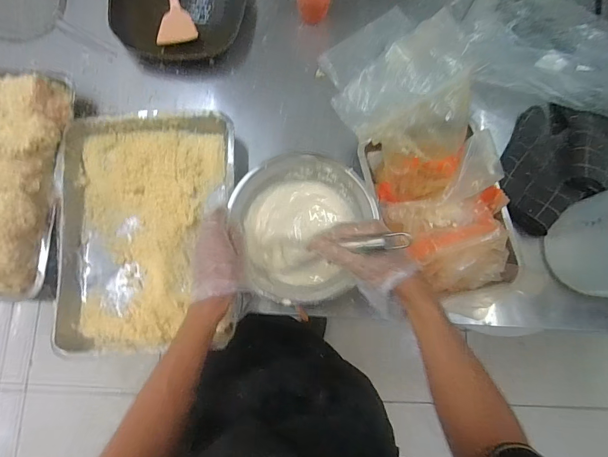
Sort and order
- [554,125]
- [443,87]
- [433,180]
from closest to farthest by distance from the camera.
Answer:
1. [443,87]
2. [433,180]
3. [554,125]

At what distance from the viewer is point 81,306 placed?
0.552m

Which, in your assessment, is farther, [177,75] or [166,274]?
[177,75]

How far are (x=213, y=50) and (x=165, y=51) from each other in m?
0.094

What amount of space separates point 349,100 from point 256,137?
0.678 ft

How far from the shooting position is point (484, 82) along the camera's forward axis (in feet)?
2.130

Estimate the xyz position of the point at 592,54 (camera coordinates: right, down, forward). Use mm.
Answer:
(532, -321, 645)

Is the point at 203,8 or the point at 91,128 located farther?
the point at 203,8

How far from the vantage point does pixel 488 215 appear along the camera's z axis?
0.540 meters

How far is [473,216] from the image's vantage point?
0.541m

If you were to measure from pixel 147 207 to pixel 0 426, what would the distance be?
4.866 feet

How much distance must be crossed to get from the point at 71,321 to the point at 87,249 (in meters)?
0.115

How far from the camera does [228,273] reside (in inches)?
18.67

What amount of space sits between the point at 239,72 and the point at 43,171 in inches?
14.70

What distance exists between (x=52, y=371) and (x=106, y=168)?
4.193ft

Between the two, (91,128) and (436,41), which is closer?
(436,41)

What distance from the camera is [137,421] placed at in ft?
1.191

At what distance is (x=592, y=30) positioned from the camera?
0.669 m

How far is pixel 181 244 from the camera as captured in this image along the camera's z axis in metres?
0.598

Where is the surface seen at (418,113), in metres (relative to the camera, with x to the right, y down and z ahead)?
(0.156, -0.157, 0.477)

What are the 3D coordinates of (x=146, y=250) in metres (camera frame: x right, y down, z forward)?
(-0.268, 0.037, 0.595)

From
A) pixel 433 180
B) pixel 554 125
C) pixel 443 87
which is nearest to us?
pixel 443 87

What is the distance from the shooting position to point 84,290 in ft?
1.859
